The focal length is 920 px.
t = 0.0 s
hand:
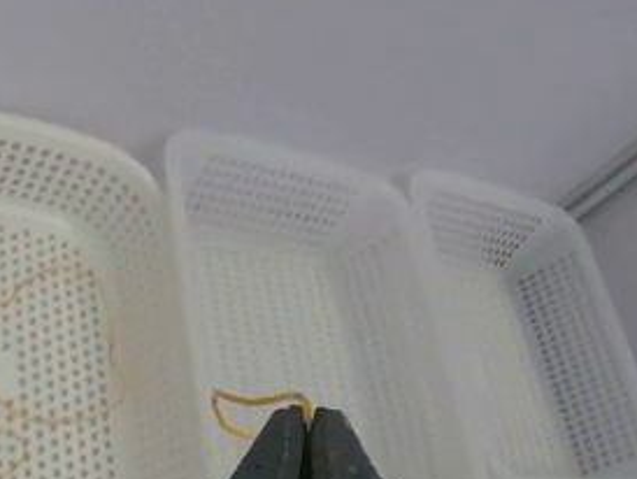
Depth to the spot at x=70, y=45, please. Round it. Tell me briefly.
About 68 cm.

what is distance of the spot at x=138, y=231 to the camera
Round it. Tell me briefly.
76 cm.

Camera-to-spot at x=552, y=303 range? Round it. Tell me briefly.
Somewhere near 107 cm.

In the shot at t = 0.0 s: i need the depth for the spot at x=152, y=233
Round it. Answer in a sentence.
It's about 75 cm away.

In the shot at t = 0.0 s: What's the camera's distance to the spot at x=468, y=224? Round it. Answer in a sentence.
It's 104 cm away.

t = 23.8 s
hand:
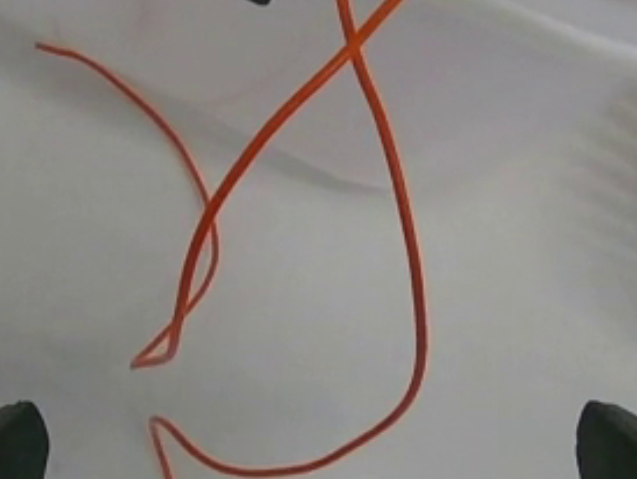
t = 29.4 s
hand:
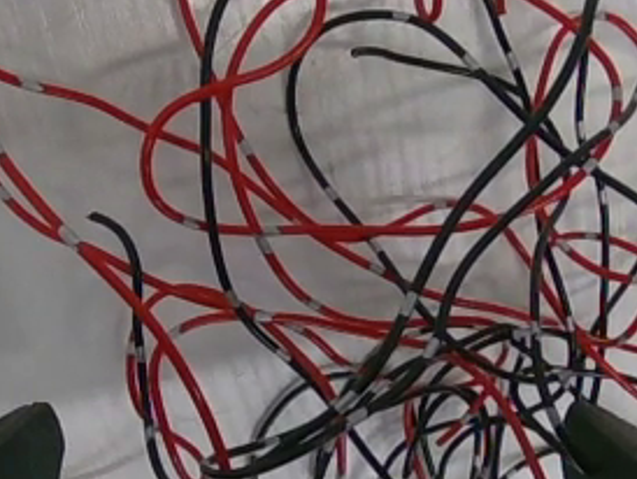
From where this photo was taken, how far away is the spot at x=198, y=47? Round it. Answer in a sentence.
Its depth is about 15 cm.

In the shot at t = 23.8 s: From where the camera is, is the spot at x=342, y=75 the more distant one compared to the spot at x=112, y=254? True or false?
False.

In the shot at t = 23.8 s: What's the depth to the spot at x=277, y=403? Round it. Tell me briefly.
Around 27 cm.

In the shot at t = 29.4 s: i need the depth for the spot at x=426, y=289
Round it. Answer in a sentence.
The spot at x=426, y=289 sits about 18 cm away.

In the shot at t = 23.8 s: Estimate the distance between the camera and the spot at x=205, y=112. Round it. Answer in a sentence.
The camera is 27 cm from the spot at x=205, y=112.

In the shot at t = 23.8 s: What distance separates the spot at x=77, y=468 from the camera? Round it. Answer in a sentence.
It's about 24 cm away.

